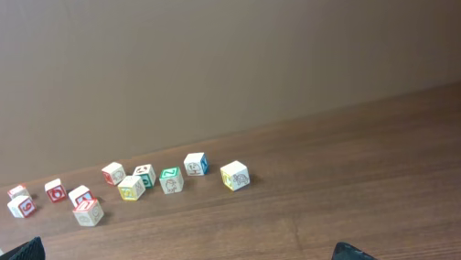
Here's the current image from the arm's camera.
Q1. If the end effector travels 640 mm straight along where it's pointed, does it stop short of the pale wooden cube seen at (x=132, y=189)?
A1. No

Q2. What's the approach distance from the fingertips to the small pale cube seen at (x=233, y=171)? [millimeters] Leave out the unit.
A2. 314

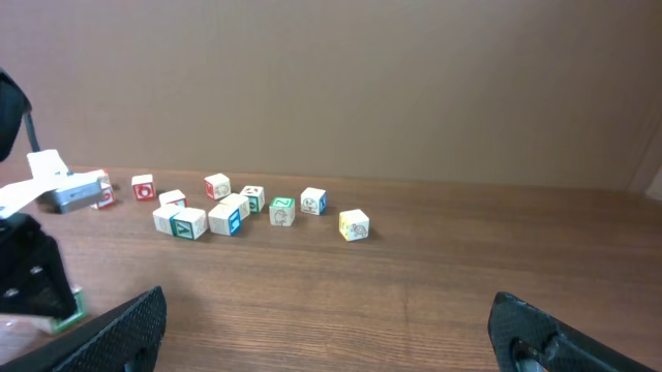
Q3. If the end effector travels 490 mm straight along where it's pointed, does it stop short of the small pale cube seen at (x=355, y=221)?
A3. No

Q4. What's the approach distance from the fingertips to the pale wooden cube seen at (x=313, y=195)? [millimeters] Leave out the unit.
A4. 380

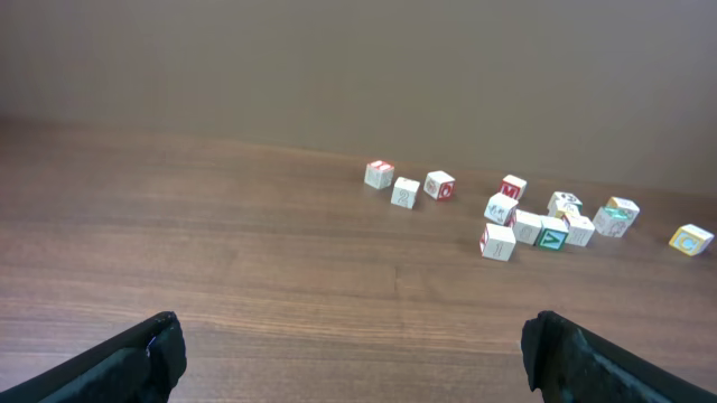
Q5. If the end effector travels 460 mm straight along where it's pointed, does it stop short of the pale wooden cube seen at (x=496, y=239)?
A5. No

